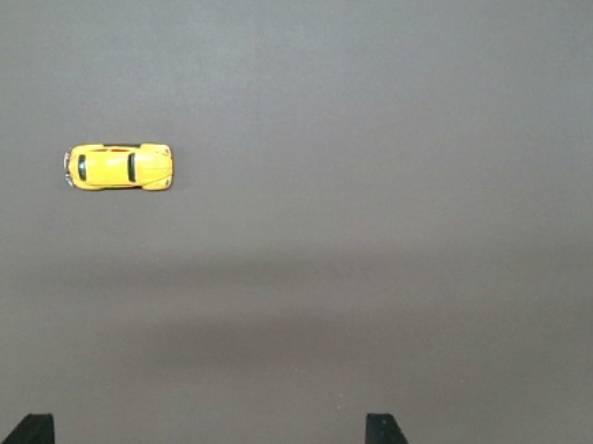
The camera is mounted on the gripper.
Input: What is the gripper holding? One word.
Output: Nothing
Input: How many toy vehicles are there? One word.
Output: One
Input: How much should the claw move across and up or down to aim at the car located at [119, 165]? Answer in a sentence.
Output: It needs 0.116 metres to the left and 0.090 metres up.
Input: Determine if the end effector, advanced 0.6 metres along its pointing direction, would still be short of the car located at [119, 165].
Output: No
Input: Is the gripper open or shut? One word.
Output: Open
